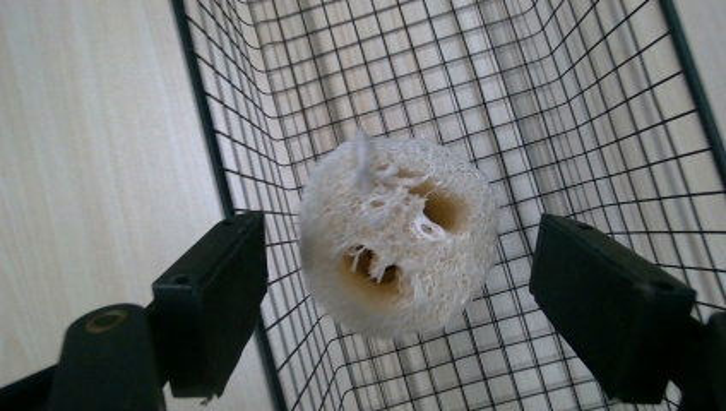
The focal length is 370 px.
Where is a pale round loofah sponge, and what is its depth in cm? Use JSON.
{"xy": [399, 209], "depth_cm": 10.6}
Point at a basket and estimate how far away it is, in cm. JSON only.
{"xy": [550, 86], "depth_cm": 18.6}
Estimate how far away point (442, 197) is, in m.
0.108
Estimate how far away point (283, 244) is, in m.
0.193
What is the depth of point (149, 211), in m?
0.200
